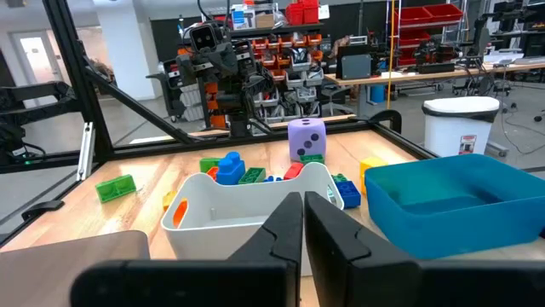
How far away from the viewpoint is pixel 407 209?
40.4 cm

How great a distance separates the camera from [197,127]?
117.57 inches

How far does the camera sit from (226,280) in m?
0.034

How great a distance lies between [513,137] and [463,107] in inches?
58.50

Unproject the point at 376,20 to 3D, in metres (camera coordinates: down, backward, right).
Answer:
(-2.271, -4.610, 1.736)

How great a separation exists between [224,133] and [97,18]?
4668 mm

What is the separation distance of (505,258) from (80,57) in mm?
848

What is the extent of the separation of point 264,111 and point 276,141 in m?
1.672

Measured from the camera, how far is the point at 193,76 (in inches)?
22.03

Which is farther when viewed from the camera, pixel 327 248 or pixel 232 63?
pixel 232 63

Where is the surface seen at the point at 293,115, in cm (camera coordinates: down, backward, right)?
(-34.7, -243.3, 17.2)

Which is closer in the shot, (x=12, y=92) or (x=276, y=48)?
(x=12, y=92)

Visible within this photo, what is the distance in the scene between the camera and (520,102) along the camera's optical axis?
3790 millimetres

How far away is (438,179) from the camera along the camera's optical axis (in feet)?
1.347

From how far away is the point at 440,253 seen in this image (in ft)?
1.006

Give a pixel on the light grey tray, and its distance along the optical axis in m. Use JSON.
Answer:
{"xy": [238, 212], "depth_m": 0.415}

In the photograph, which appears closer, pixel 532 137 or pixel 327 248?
pixel 327 248

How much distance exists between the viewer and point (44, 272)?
259mm
